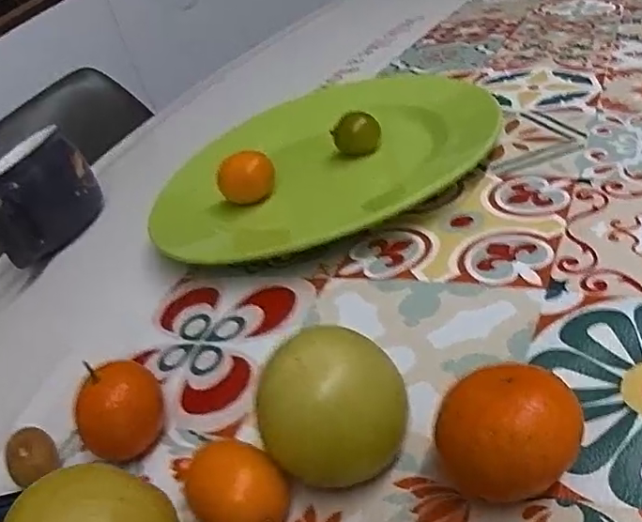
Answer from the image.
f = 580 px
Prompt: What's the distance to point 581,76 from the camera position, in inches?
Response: Approximately 15.4 inches.

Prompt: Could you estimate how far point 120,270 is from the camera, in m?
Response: Approximately 0.363 meters.

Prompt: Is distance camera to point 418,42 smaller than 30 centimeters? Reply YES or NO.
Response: NO.

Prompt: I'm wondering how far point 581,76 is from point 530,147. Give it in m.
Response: Approximately 0.129 meters.

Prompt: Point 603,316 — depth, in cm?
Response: Approximately 19.5 centimeters.

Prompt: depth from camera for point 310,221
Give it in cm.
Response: Approximately 30.9 centimeters.

